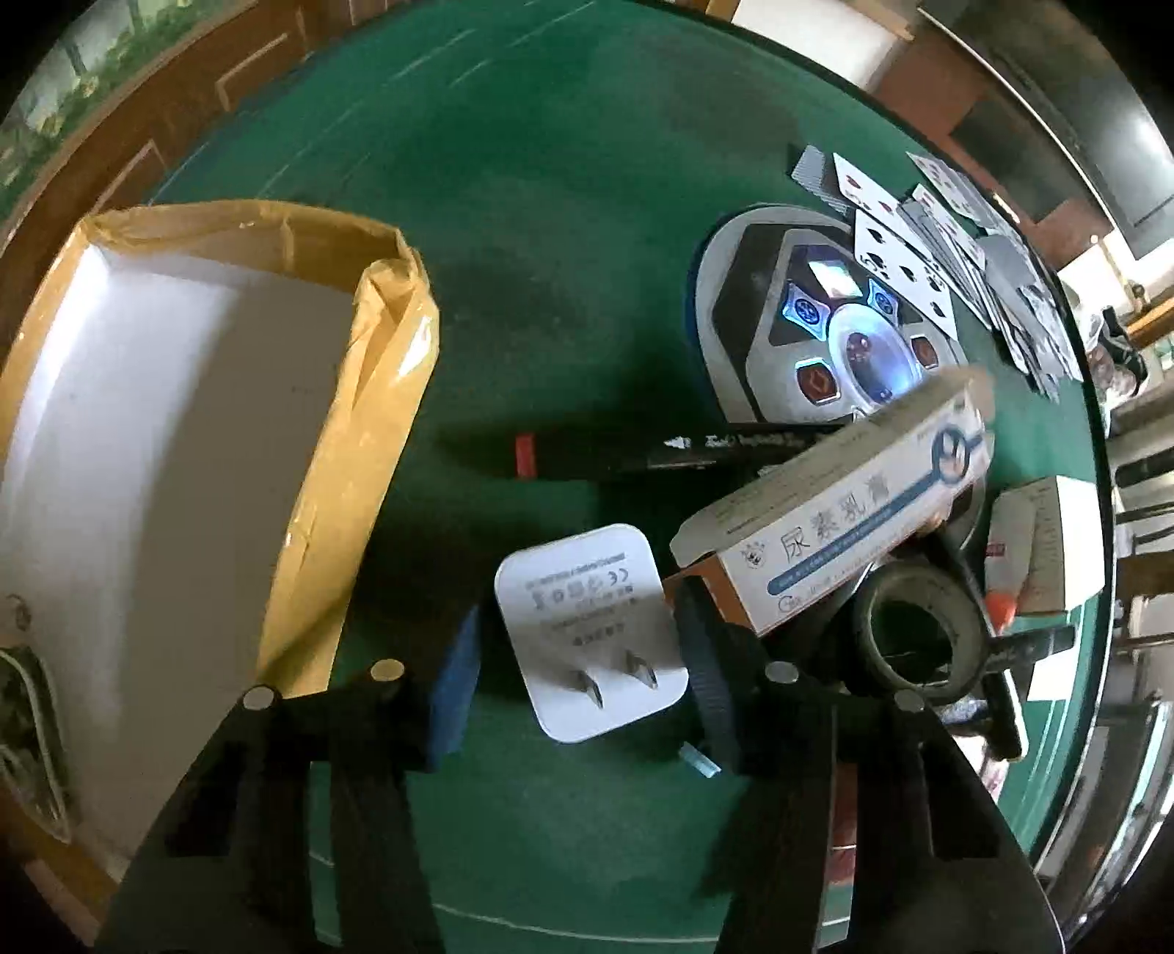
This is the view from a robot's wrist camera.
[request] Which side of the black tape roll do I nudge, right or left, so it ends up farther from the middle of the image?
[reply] left
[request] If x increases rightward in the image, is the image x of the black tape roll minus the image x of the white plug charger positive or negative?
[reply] positive
